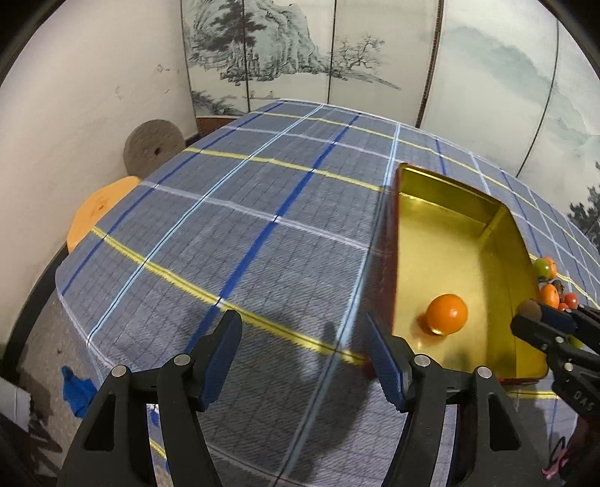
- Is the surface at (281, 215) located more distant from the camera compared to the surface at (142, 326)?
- yes
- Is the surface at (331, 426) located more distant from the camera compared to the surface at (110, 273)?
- no
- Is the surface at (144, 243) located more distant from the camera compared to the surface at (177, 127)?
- no
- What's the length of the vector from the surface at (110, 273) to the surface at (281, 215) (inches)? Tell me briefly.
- About 8.2 in.
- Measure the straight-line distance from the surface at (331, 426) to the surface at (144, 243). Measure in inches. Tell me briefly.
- Roughly 10.0 in in a straight line.
